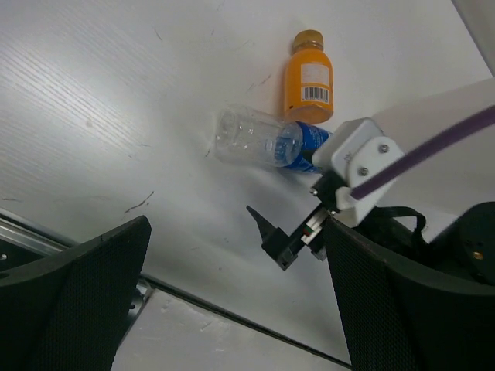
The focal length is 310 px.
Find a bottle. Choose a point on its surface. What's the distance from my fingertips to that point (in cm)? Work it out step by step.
Where the fingertips would meet: pixel (235, 222), depth ≈ 14.9 cm
Bottle: pixel (308, 100), depth ≈ 36.5 cm
Ahead = object depth − fingertip depth = 36.5 − 14.9 = 21.6 cm
Right of the fingertips ≈ 7.9 cm
Down from the fingertips ≈ -12.3 cm
Straight-line distance = √(ahead² + right² + down²) = √(21.6² + 7.9² + (-12.3)²) = 26.1 cm
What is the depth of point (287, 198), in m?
0.45
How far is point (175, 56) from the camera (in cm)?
35.3
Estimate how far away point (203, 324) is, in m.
0.40
